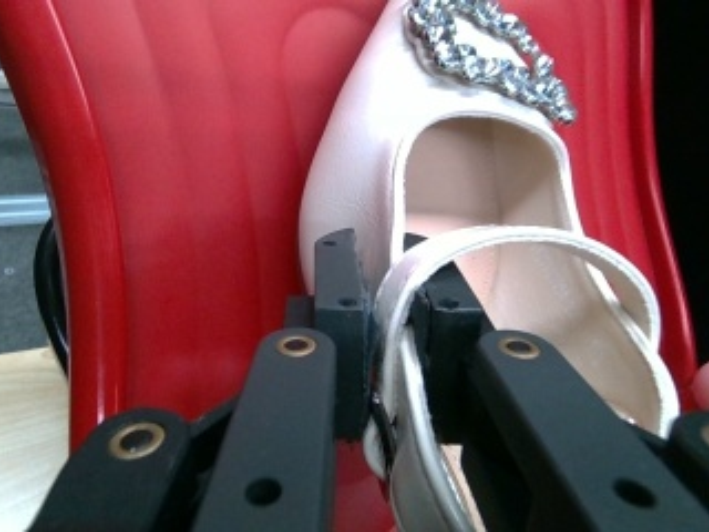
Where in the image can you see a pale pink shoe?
[477,256]

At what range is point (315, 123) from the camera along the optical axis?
0.484 feet

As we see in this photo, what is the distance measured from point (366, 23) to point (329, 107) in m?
0.036

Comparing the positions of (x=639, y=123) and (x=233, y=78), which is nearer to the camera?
(x=233, y=78)

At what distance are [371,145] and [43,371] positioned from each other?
16.73 inches

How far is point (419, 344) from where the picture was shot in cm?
8.8

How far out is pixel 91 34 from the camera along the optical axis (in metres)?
0.112

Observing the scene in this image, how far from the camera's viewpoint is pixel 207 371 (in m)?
0.130

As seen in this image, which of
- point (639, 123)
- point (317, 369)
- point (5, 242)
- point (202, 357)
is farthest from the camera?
point (5, 242)

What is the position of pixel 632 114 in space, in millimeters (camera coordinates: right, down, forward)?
(139, -76, 248)

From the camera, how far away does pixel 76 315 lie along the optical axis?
112 mm

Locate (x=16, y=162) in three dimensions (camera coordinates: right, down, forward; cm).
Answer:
(-90.1, -27.5, 122.4)

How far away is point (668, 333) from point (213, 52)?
0.804ft

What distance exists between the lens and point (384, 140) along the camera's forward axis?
0.131 meters

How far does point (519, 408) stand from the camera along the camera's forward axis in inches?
2.48

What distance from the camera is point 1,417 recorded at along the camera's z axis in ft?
1.268

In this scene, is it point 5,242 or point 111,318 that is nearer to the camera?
point 111,318

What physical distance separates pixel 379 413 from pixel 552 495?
3.7 centimetres
